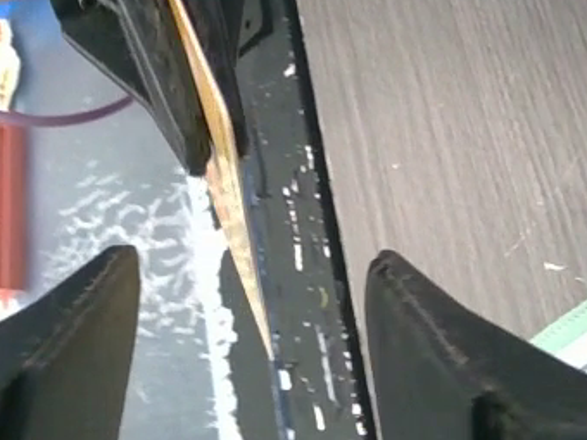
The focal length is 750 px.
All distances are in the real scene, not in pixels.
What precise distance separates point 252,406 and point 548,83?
0.249 m

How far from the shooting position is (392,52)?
1.234ft

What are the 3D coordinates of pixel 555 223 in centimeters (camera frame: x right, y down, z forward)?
(10.3, 0.1, 29.9)

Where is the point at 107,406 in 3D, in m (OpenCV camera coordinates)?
(-0.031, 0.031, 0.125)

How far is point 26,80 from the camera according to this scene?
2.704 ft

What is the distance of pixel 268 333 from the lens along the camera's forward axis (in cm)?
42.2

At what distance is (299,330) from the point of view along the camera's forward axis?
1.367 ft

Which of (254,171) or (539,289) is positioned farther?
(254,171)

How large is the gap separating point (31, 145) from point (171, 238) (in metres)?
0.337

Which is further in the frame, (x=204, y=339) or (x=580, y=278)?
(x=204, y=339)

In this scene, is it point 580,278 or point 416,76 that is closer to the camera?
point 580,278

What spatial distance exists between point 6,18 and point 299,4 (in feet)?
1.917

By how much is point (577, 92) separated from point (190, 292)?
29.6 cm

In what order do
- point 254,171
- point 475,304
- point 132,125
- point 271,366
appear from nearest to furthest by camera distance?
1. point 475,304
2. point 271,366
3. point 254,171
4. point 132,125

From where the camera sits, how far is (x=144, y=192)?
0.573 m

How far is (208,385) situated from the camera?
48.2 centimetres

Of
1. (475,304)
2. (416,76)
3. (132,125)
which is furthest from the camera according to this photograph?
(132,125)

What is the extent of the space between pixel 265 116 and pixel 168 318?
0.546ft

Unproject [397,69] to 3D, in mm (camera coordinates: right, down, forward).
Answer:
(52, -75, 372)

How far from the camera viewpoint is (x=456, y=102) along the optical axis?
13.44 inches

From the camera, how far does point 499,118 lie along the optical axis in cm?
32.1

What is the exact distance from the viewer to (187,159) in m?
0.152

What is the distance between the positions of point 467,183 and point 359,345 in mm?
108
